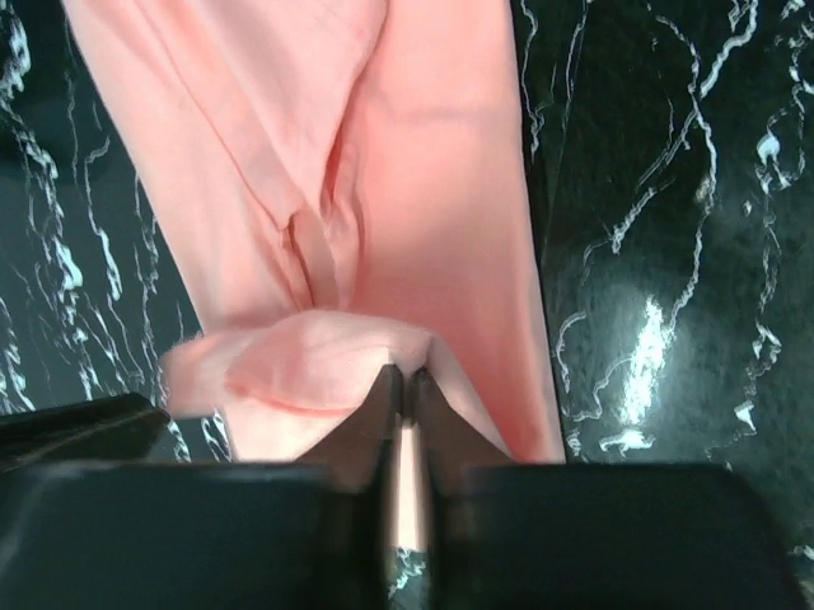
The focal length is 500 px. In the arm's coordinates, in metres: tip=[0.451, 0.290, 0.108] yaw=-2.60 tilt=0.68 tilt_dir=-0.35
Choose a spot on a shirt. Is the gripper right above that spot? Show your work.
Shirt: at (420, 191)
Where the gripper would land: (497, 290)
Error right in the image ≈ -0.035 m
Error up in the image ≈ 0.043 m
Image right, in the arm's axes = (cos(yaw), sin(yaw)) = (cos(-2.60), sin(-2.60)) = (-0.857, -0.516)
Image up, in the arm's axes = (-sin(yaw), cos(yaw)) = (0.516, -0.857)
Move = error right × image right + error up × image up = -0.035 × (-0.857, -0.516) + 0.043 × (0.516, -0.857) = (0.052, -0.019) m
New position = tip + move = (0.451, 0.290) + (0.052, -0.019) = (0.503, 0.271) m
Length of the move = √(0.052² + (-0.019)²) = 0.055 m
Lined up (within 0.02 m)? 0.055 ≥ 0.02, so no
